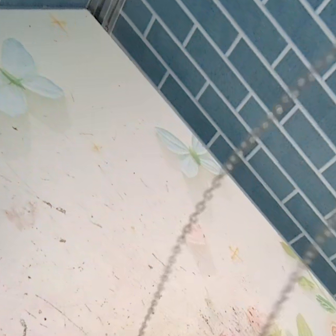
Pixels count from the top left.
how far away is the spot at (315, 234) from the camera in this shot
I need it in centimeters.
56.5
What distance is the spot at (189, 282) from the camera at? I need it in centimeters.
37.8
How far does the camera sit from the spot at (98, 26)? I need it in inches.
22.9
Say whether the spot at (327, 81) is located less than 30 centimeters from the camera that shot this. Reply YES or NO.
NO
